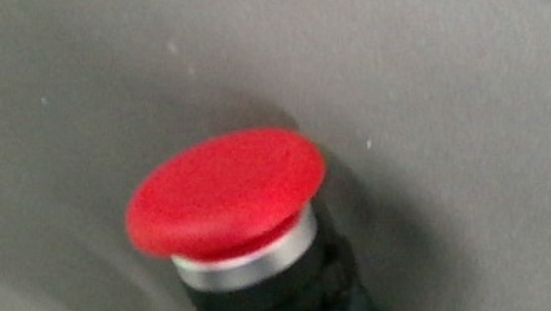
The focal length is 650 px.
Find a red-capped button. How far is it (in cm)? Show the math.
Pixel: (231, 193)
Endpoints: (126, 230), (323, 165)
Size in pixels = sqrt((323 - 126)^2 + (230 - 165)^2) = 207 px
Real size: about 3.7 cm
Distance = focal length * real size / size in pixels = 650 * 3.7 / 207 = 11.6 cm
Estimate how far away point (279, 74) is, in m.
0.133
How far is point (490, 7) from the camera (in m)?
0.120
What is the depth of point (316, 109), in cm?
13.5
